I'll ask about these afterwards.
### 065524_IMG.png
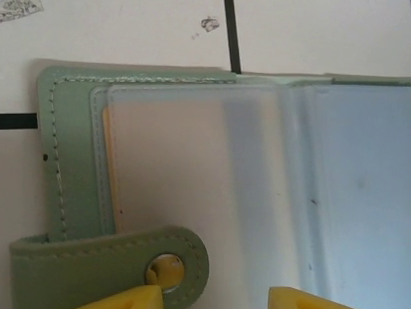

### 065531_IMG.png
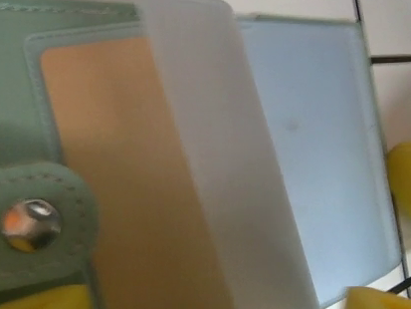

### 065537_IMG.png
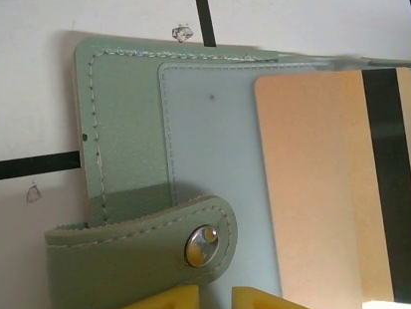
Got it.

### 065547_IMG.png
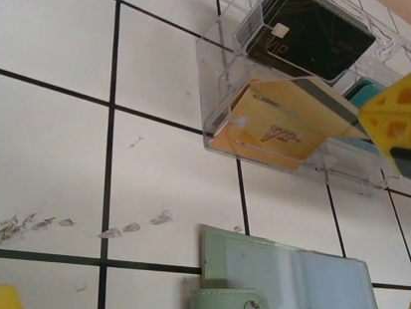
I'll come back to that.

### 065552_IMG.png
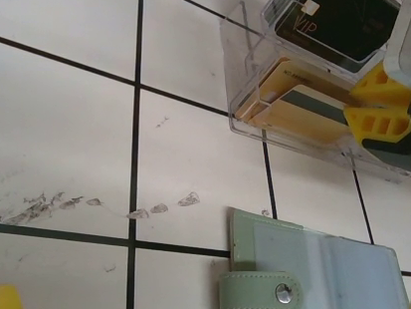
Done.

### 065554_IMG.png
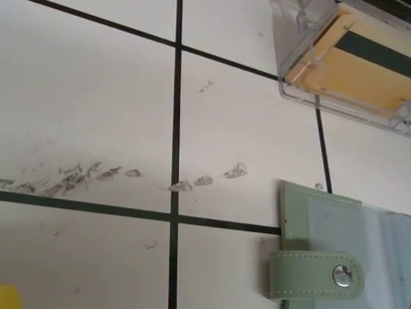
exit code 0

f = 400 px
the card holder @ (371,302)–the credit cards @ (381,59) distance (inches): 6
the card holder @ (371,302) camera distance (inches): 8
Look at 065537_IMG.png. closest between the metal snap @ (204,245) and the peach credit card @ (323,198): metal snap
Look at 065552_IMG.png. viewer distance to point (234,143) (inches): 11
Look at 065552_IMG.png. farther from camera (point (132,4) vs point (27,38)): point (132,4)
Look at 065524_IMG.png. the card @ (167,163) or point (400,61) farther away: point (400,61)
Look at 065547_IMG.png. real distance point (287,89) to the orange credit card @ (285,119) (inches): 1
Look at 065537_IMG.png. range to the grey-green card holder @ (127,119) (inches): 4
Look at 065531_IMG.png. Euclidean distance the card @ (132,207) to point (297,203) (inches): 2
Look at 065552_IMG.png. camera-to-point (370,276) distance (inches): 11
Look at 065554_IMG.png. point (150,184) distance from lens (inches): 7
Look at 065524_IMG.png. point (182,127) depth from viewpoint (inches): 5
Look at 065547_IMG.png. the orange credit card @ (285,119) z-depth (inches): 11
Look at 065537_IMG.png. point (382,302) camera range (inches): 5
